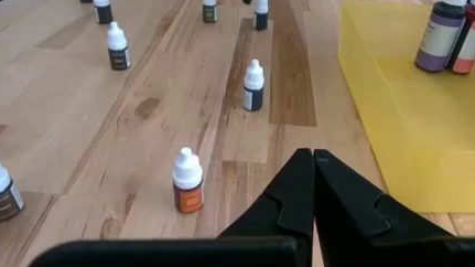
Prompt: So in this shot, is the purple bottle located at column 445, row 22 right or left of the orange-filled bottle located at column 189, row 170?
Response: right

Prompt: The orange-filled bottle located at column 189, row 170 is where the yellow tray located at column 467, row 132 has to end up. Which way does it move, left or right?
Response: left

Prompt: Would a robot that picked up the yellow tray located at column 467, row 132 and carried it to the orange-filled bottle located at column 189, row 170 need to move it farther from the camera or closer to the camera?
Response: closer

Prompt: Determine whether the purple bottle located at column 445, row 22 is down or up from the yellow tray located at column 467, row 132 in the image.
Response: up

